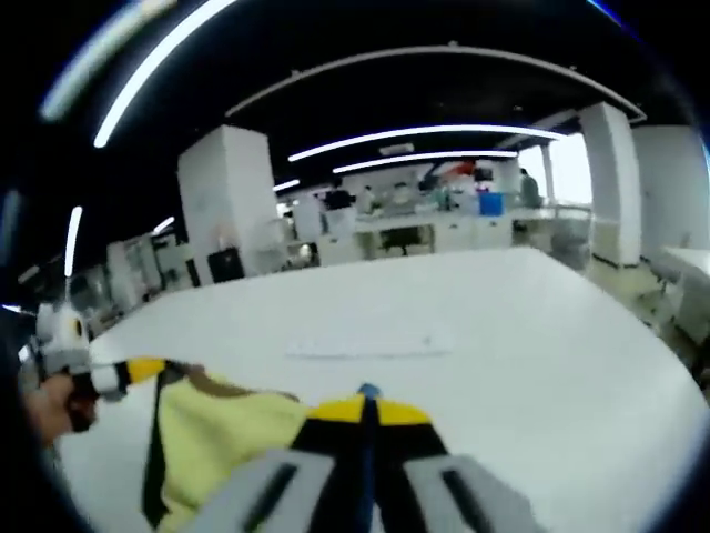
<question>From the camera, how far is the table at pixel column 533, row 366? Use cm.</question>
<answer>That's 23.6 cm.</answer>
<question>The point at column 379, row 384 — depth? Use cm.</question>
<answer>Looks like 28.4 cm.</answer>
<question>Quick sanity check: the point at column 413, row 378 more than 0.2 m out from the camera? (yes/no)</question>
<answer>yes</answer>
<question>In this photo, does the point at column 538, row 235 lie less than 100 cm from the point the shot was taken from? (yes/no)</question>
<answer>no</answer>
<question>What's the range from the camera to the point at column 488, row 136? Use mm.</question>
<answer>Around 4499 mm.</answer>
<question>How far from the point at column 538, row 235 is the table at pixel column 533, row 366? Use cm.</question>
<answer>230.8 cm or so.</answer>
